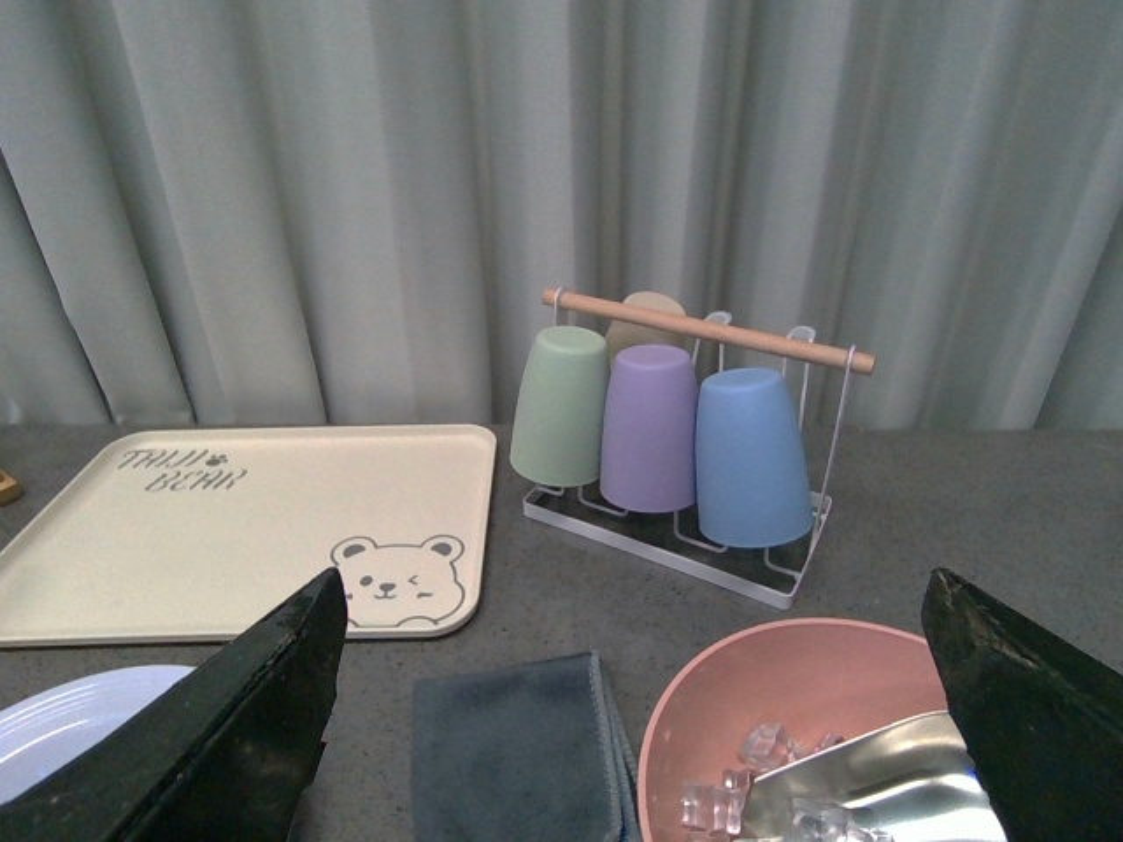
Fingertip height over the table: 0.297 m
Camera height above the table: 0.367 m
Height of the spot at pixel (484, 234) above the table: 0.194 m
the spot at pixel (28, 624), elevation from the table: 0.000 m
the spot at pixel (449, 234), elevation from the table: 0.200 m
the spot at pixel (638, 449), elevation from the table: 0.108 m
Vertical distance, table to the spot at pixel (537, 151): 0.272 m
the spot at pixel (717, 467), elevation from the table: 0.111 m
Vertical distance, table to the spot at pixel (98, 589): 0.000 m
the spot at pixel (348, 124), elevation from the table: 0.298 m
